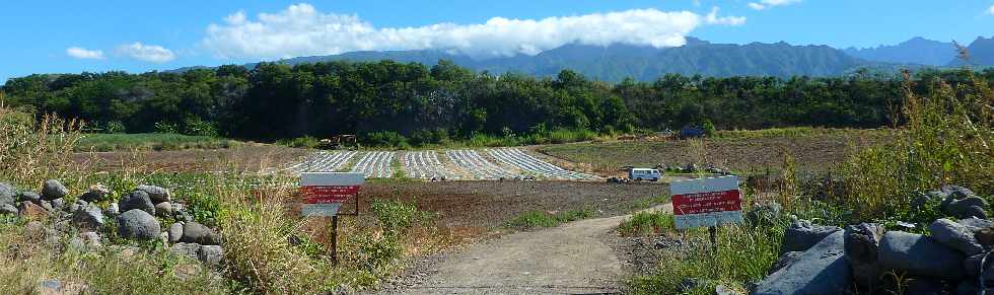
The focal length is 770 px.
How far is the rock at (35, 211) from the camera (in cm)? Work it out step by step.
Opposite edges: (20, 205), (47, 216)
Physical size: about 28.4 cm
Size in the image = sqrt((47 - 20)^2 + (216 - 205)^2) = 29 px
Distance from the camera = focal length * physical size / size in the image = 770 * 28.4 / 29 = 754.1 cm
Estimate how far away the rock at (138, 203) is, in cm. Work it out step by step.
Opposite edges: (118, 203), (154, 206)
Physical size: about 36.1 cm
Size in the image = sqrt((154 - 118)^2 + (206 - 203)^2) = 36 px
Distance from the camera = focal length * physical size / size in the image = 770 * 36.1 / 36 = 772.1 cm
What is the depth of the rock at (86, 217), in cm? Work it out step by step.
Opposite edges: (72, 217), (105, 217)
Physical size: about 29.9 cm
Size in the image = 105 - 72 = 33 px
Distance from the camera = focal length * physical size / size in the image = 770 * 29.9 / 33 = 697.7 cm
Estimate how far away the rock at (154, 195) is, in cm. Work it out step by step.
Opposite edges: (136, 189), (171, 196)
Physical size: about 37.2 cm
Size in the image = sqrt((171 - 136)^2 + (196 - 189)^2) = 36 px
Distance from the camera = focal length * physical size / size in the image = 770 * 37.2 / 36 = 795.7 cm
